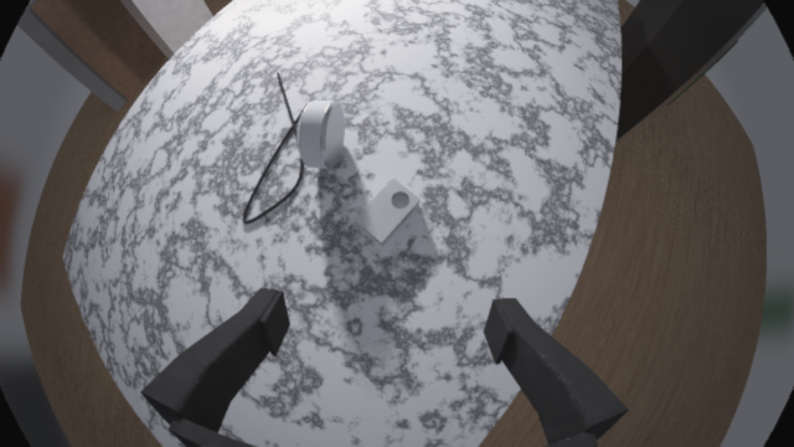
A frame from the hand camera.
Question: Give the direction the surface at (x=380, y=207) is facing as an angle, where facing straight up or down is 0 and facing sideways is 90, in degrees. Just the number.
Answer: 0

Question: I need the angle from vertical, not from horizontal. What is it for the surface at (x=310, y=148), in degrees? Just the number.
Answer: 36

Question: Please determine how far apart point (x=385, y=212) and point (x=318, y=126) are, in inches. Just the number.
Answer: 5

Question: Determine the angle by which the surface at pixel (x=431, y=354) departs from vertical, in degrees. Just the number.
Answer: 90

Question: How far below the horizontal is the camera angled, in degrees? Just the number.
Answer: 77

